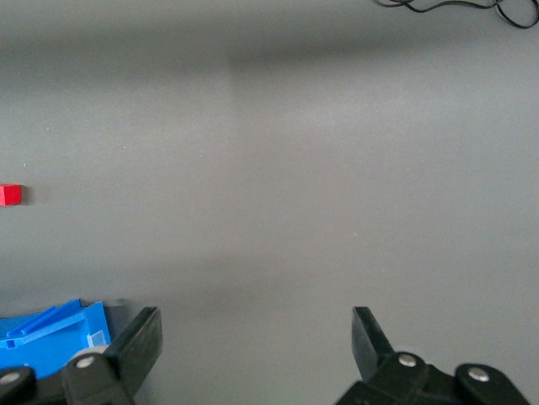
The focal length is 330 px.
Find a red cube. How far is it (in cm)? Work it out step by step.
Pixel: (10, 195)
Edge pixels: (11, 184), (11, 205)
Span in the image = 205 - 184 = 21 px
Actual span: about 3.9 cm
Distance = focal length * actual span / span in the image = 330 * 3.9 / 21 = 61.3 cm
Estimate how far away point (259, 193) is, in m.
0.600
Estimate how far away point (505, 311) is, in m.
0.611
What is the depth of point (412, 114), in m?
0.566
